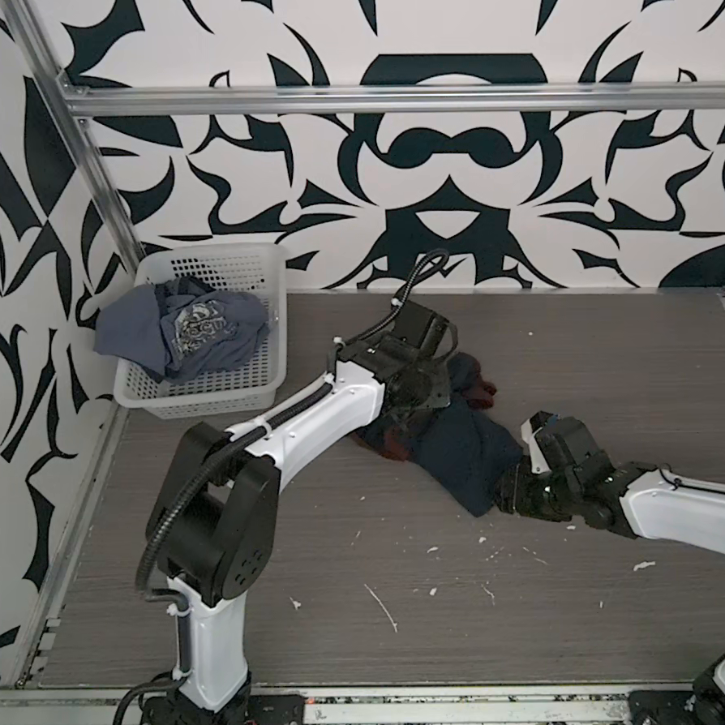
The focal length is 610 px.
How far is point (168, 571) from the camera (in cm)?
54.2
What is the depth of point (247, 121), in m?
0.999
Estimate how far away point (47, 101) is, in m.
0.936
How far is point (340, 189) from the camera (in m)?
1.104
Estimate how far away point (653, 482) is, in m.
0.651
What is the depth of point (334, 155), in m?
1.052
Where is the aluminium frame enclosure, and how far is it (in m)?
(72, 100), 0.941 m
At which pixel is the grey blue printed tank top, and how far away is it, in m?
(153, 326), 1.030 m
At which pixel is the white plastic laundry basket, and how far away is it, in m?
(259, 272), 1.202 m
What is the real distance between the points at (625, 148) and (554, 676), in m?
0.828
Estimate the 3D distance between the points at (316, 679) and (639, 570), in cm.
47.1
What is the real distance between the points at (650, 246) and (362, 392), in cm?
80.5
